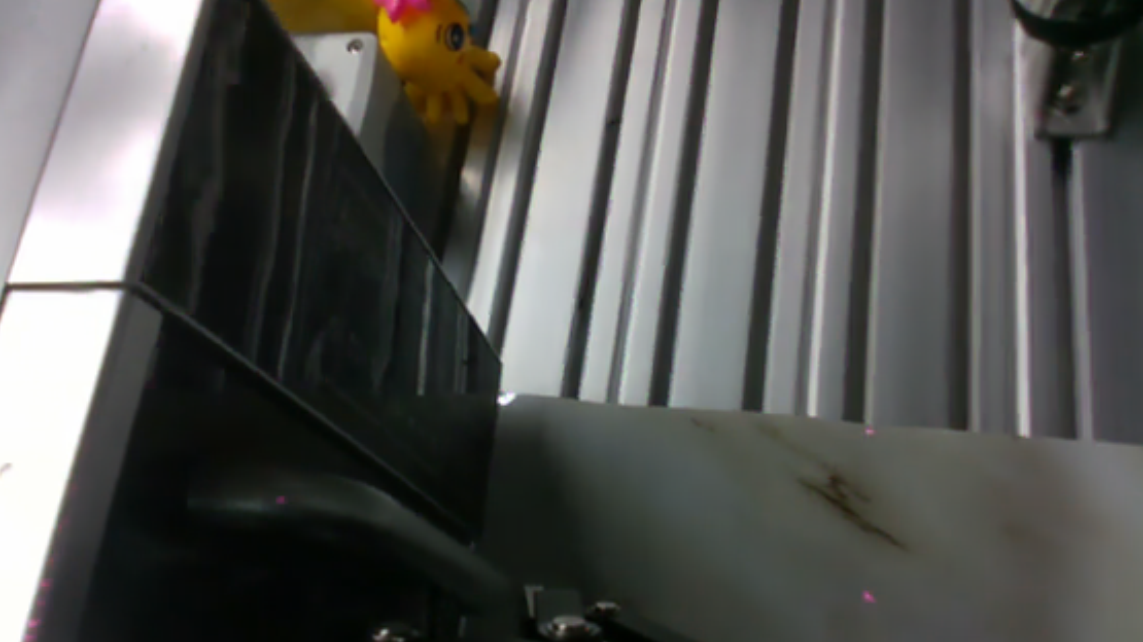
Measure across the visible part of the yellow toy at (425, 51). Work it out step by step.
True size ≈ 4.3 cm
Opposite edges: (395, 71), (469, 25)
Apparent size = sqrt((469 - 395)^2 + (71 - 25)^2) = 87 px
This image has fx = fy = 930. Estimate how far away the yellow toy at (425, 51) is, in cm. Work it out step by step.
Depth = focal length * true size / apparent size = 930 * 4.3 / 87 = 46.0 cm
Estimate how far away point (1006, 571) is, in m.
0.35
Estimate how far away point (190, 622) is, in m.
0.15
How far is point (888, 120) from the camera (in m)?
0.44
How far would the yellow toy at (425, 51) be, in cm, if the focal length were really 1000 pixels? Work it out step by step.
Depth = focal length * true size / apparent size = 1000 * 4.3 / 87 = 49.4 cm
